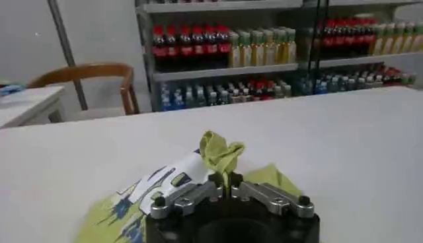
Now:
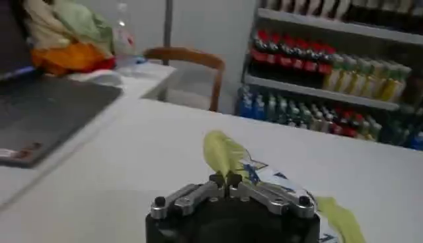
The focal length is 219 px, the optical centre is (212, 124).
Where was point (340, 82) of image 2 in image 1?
[243, 57]
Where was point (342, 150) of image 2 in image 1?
[220, 118]
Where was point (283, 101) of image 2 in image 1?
[199, 89]
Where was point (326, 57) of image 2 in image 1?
[222, 36]
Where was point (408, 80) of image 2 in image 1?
[295, 41]
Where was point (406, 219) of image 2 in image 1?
[259, 163]
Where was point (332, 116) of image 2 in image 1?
[247, 90]
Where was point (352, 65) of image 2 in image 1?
[248, 38]
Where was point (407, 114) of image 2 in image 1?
[305, 69]
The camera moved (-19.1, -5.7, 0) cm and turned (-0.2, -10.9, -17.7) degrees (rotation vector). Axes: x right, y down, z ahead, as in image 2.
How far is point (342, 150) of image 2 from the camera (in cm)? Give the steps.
Same point in image 1: (220, 118)
Lens distortion: small
With the camera's turn undone = (220, 118) rotated by (0.2, 10.9, 17.7) degrees = (263, 126)
Parallax in x = 263 - 342 = -79 px
Pixels from centre = 263 - 212 = 51 px
Depth = (focal length × move right - pixels from centre × move ahead) / parallax = (219 × (-19.1) - 51 × 0) / (-79) = (-4182.9 - 0) / (-79) = -4182.9 / (-79) = 52.9 cm
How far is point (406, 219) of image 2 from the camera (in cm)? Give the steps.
Same point in image 1: (259, 163)
Lens distortion: small
With the camera's turn undone = (259, 163) rotated by (0.2, 10.9, 17.7) degrees = (289, 184)
Parallax in x = 289 - 406 = -117 px
Pixels from centre = 289 - 212 = 77 px
Depth = (focal length × move right - pixels from centre × move ahead) / parallax = (219 × (-19.1) - 77 × 0) / (-117) = (-4182.9 - 0) / (-117) = -4182.9 / (-117) = 35.8 cm
